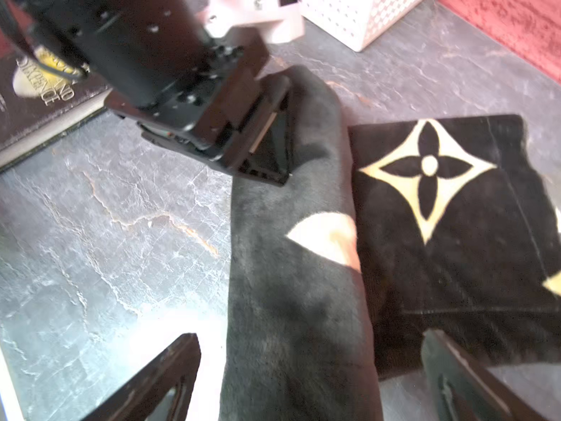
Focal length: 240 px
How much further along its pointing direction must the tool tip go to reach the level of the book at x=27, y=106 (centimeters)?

24.8

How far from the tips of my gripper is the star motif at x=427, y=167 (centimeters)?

25.3

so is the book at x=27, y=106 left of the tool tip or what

Yes

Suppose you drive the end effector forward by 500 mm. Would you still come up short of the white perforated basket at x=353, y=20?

No

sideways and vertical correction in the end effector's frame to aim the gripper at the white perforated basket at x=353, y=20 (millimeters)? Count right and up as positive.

(60, 161)

